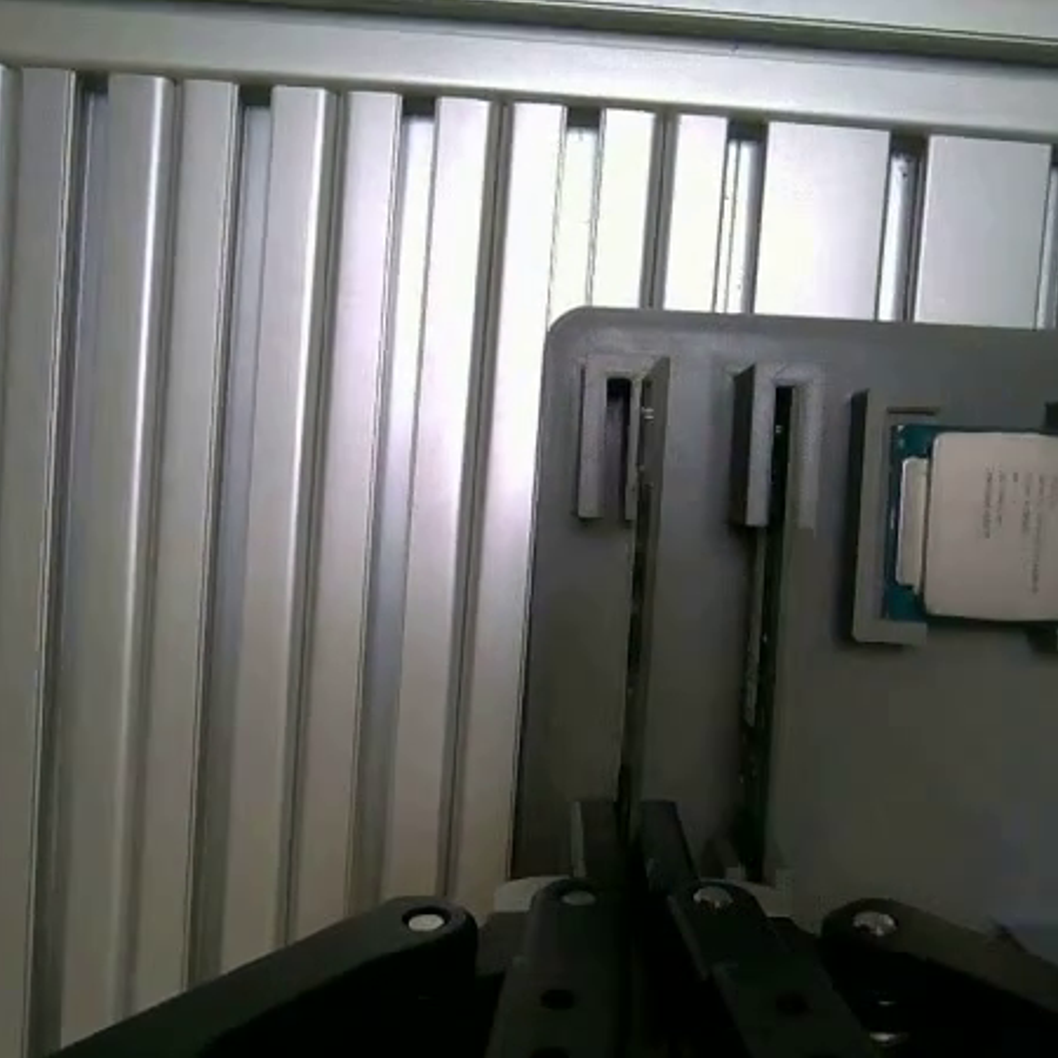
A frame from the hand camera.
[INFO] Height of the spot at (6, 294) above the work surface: 0 mm
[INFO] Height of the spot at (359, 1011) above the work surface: 138 mm
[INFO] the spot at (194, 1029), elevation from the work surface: 149 mm
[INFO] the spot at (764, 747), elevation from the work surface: 18 mm
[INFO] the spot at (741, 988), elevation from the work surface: 143 mm
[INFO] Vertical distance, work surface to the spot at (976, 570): 19 mm
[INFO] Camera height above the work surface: 227 mm
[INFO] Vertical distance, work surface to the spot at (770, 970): 140 mm
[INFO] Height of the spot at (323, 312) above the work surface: 0 mm
